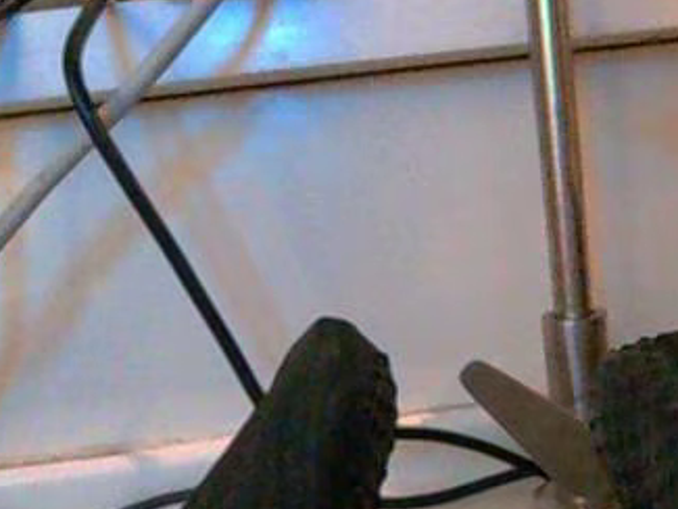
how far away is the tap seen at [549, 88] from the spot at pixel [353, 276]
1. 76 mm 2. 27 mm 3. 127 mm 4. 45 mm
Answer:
3. 127 mm
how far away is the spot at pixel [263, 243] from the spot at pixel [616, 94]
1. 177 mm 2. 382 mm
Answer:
1. 177 mm
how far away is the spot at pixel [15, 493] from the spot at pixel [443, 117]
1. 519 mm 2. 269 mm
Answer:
2. 269 mm
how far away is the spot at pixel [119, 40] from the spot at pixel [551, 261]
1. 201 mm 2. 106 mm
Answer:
1. 201 mm
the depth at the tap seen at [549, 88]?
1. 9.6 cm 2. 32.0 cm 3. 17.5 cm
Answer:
2. 32.0 cm
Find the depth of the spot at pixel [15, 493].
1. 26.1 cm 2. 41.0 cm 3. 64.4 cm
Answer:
2. 41.0 cm
